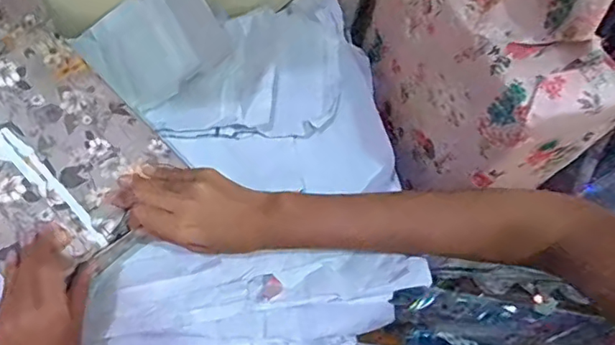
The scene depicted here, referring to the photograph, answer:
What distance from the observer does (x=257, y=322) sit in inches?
18.79

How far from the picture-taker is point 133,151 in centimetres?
48.4

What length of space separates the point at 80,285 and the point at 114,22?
30.1 centimetres

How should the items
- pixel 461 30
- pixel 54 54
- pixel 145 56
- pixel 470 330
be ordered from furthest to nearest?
pixel 470 330 > pixel 145 56 > pixel 54 54 > pixel 461 30

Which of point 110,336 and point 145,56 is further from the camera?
point 145,56

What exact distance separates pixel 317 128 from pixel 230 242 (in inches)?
6.27

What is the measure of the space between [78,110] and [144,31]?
0.133m

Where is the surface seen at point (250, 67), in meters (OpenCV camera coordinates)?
(-0.063, -0.112, 0.566)

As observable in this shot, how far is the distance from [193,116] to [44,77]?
157mm

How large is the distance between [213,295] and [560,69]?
1.072 ft

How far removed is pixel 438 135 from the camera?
499mm

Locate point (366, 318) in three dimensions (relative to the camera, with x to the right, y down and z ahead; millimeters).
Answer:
(47, 127, 479)

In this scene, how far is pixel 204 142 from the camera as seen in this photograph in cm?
55.4

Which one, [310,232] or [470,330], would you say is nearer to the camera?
[310,232]

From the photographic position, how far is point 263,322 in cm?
47.8

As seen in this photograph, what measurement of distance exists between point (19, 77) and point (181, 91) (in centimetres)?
16.8

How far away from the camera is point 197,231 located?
439 mm

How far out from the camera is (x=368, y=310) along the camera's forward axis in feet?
1.578

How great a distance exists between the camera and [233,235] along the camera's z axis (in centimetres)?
45.1

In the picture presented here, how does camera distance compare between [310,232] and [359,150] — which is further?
[359,150]

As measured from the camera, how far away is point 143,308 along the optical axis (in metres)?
0.478

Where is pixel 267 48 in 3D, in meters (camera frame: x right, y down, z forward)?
(-0.045, -0.131, 0.564)

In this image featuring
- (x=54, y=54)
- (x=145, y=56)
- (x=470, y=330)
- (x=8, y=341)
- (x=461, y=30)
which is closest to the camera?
(x=8, y=341)
